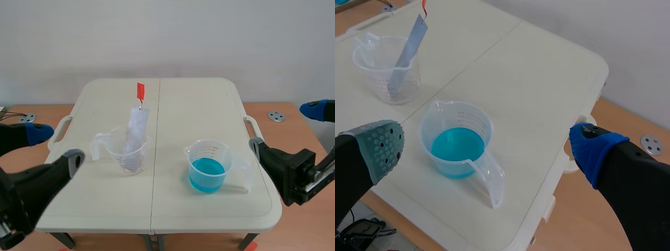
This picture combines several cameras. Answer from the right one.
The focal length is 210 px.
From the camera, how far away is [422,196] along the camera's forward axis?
0.293 meters

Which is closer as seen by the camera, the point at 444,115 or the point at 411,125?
the point at 444,115

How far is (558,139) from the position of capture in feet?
1.255

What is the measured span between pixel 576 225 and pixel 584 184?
11.1 centimetres

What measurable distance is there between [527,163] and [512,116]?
0.098m

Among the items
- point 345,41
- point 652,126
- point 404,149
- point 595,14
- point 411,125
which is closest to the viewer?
point 404,149

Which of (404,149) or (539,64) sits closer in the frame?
(404,149)

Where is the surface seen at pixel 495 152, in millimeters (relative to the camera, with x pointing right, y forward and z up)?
(-17, 349, -49)

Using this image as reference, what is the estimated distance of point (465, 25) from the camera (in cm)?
53.5

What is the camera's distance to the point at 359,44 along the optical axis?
1.067 ft

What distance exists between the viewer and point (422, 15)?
20.95 inches

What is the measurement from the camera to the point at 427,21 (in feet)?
1.713

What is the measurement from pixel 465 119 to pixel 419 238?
31.9 cm

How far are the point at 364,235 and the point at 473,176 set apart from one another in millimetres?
376

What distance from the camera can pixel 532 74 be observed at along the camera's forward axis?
1.541 ft

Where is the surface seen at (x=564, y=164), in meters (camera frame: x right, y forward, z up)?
(0.102, 0.357, -0.071)

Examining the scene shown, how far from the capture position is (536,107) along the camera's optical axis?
0.418m

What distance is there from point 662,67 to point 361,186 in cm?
78.0

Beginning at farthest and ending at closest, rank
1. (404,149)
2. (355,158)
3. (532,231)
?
(404,149) > (532,231) > (355,158)

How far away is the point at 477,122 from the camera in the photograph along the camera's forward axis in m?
0.303

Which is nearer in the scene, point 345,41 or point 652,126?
point 345,41

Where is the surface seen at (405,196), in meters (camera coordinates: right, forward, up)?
(-0.143, 0.290, -0.103)

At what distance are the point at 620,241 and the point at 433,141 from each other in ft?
1.668
